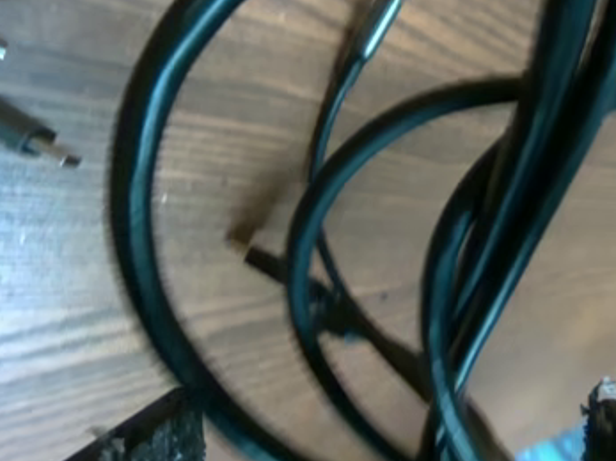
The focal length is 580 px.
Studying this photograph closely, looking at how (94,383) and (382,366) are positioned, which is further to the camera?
(382,366)

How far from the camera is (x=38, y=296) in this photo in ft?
0.673

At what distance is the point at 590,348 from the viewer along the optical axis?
1.776ft

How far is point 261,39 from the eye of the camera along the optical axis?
0.189 m

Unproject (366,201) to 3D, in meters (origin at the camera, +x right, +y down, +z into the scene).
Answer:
(0.027, -0.013, 0.257)

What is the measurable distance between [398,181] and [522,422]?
40.9cm

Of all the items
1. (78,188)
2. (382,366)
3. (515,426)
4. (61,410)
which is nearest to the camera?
(78,188)

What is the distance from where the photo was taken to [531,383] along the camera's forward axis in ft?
1.662

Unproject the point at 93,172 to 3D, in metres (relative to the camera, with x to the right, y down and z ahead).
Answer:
(-0.064, -0.018, 0.189)

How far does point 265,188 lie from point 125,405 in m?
0.110

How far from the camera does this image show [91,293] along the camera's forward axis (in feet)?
0.703

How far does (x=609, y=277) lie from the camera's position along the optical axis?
463mm

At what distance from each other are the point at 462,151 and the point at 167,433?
8.51 inches

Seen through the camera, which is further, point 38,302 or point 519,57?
point 519,57

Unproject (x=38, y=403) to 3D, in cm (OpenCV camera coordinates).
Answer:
(-9.7, 6.4, 23.1)

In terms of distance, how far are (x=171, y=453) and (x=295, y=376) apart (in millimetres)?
222

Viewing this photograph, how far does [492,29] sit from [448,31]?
2.5 cm

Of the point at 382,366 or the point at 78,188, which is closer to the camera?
the point at 78,188

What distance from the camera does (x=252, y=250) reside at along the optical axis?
240 mm

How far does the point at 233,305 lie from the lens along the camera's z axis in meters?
0.253

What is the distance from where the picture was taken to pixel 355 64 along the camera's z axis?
209 mm

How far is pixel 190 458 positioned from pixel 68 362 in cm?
14.8

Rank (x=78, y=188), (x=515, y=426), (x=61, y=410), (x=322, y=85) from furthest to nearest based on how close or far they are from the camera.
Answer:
(x=515, y=426) > (x=61, y=410) > (x=322, y=85) > (x=78, y=188)
